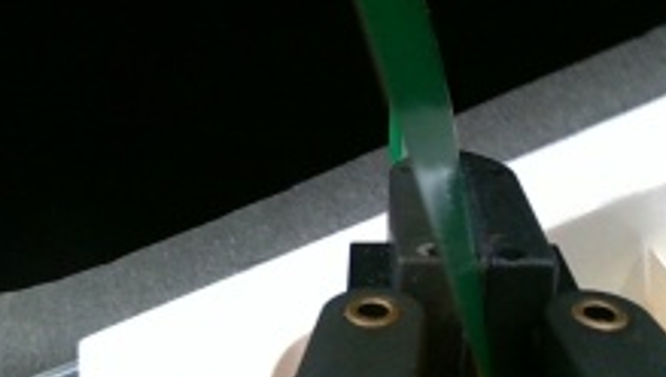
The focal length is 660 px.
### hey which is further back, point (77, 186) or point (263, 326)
Point (77, 186)

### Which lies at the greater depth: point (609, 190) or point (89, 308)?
Point (89, 308)

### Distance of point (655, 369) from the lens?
6.1 cm

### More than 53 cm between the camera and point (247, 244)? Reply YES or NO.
YES

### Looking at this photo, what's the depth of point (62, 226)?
114.7 cm

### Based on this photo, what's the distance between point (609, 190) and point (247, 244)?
96.5 cm

